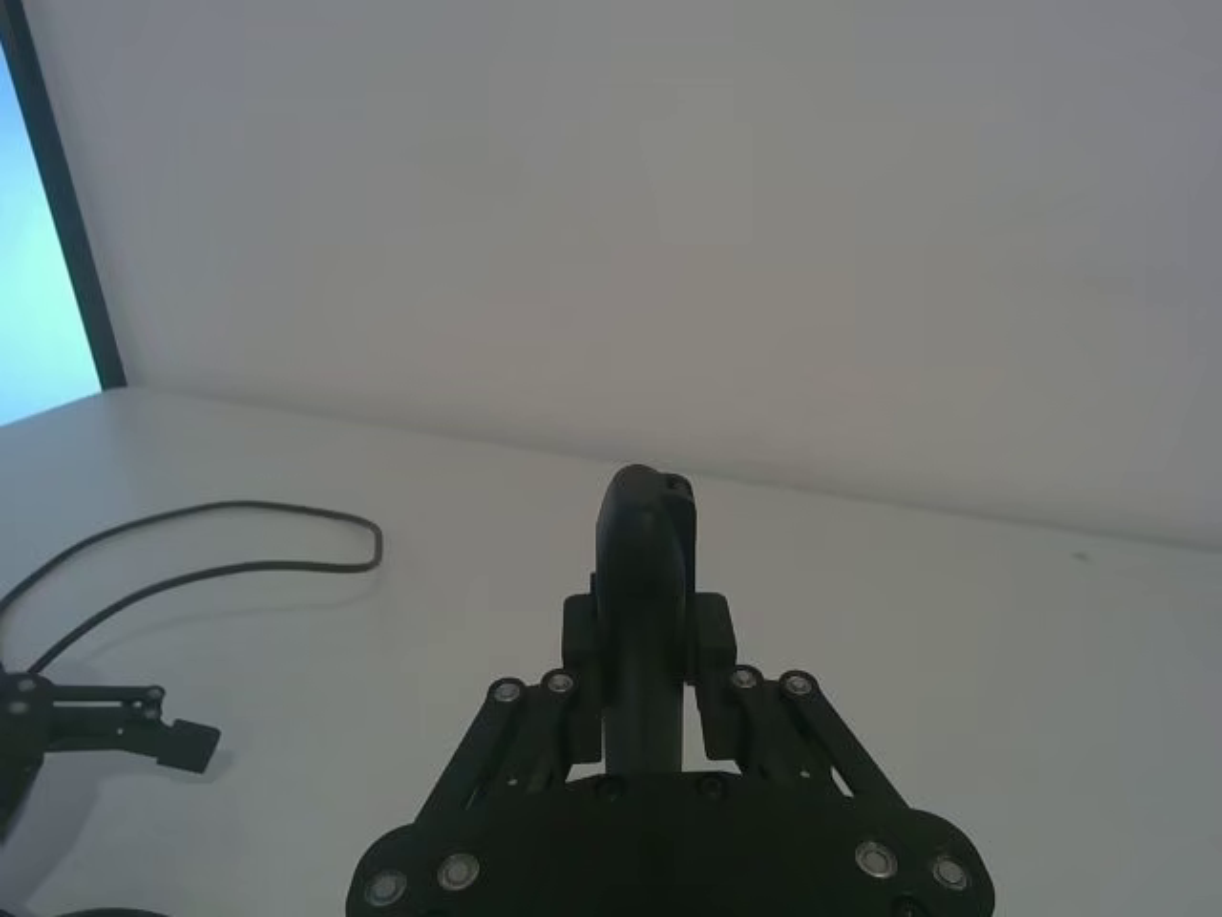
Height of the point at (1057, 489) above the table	22 millimetres.
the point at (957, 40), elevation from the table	294 millimetres.
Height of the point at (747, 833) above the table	181 millimetres.
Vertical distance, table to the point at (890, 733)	0 millimetres.
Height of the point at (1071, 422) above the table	72 millimetres.
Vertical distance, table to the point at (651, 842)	181 millimetres.
